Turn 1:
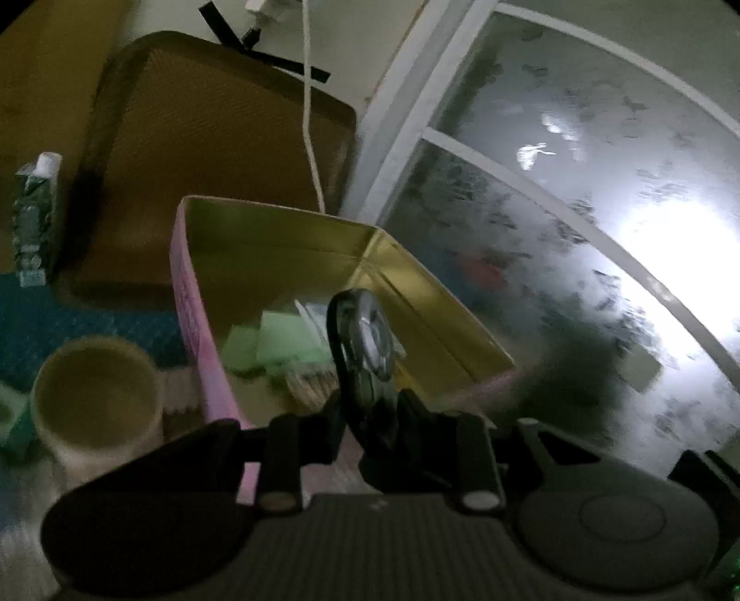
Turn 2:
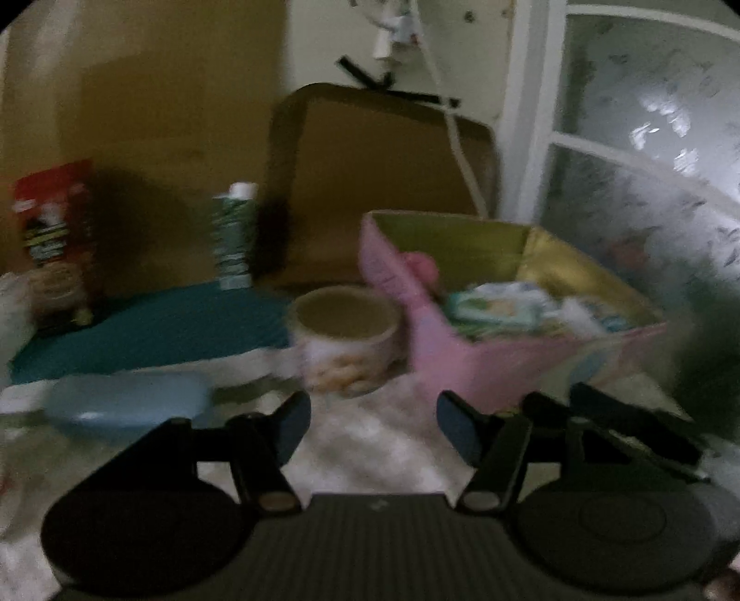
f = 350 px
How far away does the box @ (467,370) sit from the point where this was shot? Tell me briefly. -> Maybe 22.3 cm.
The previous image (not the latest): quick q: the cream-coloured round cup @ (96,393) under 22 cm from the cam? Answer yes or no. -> yes
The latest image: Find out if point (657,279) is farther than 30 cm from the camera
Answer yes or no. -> yes
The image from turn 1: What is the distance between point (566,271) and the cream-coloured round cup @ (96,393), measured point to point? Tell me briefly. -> 48.3 cm
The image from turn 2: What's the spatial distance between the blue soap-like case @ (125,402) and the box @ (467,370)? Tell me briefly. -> roughly 23.0 cm
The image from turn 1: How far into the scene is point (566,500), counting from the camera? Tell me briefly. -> Depth: 5.3 cm.
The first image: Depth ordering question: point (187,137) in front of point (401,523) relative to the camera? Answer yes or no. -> no
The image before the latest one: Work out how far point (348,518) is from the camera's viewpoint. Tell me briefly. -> Somewhere near 5.3 cm.
